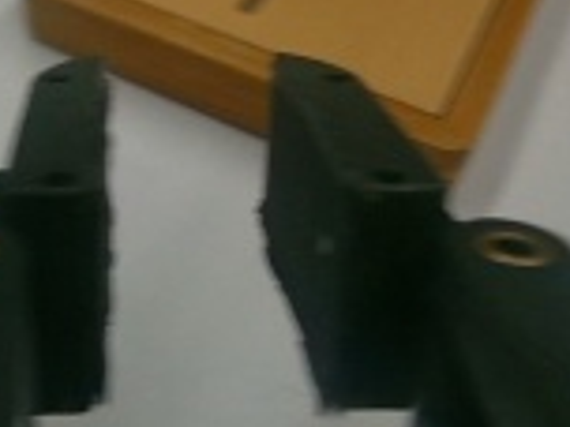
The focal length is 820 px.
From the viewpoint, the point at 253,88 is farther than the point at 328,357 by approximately 4 in.
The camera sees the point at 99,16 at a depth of 8 in.
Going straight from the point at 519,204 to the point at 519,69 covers 2 in.
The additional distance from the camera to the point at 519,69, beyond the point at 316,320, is 6 in.
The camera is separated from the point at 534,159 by 9 in.
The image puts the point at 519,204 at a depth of 8 in.
